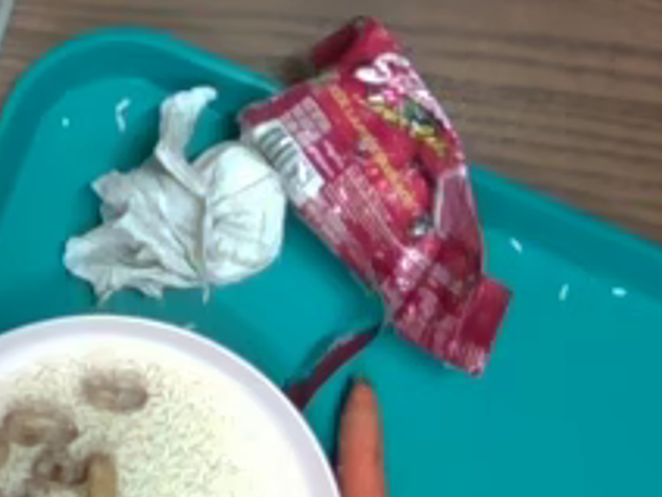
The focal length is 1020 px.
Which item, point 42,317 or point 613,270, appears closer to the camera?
point 42,317

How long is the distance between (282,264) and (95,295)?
0.242ft

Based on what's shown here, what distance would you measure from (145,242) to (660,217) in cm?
21.5

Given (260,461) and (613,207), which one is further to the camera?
(613,207)

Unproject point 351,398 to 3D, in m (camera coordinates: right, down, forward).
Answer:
(0.007, 0.057, 0.398)

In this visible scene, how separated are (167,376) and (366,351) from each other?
0.267 feet

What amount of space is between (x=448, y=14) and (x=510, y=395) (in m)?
0.152

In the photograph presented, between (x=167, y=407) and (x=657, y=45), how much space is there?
0.244 m

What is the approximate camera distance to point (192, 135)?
389mm

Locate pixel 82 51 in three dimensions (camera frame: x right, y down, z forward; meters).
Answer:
(-0.090, -0.072, 0.368)

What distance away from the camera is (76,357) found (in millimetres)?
365

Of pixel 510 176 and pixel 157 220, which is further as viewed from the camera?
pixel 510 176

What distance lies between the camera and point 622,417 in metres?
0.441

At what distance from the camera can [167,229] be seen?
0.359 meters

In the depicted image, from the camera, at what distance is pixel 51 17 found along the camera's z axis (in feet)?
1.254

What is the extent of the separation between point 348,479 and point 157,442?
0.073m

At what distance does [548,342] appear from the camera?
1.421 ft

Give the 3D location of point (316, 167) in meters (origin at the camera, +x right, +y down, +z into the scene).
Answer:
(-0.007, -0.028, 0.376)

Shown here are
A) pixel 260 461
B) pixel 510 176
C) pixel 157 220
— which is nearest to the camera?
pixel 157 220

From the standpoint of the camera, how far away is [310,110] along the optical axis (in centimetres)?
37.4

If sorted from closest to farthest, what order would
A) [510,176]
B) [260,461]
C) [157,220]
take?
[157,220] < [260,461] < [510,176]

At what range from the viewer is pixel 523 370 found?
0.429m

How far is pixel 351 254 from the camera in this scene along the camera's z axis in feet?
1.261
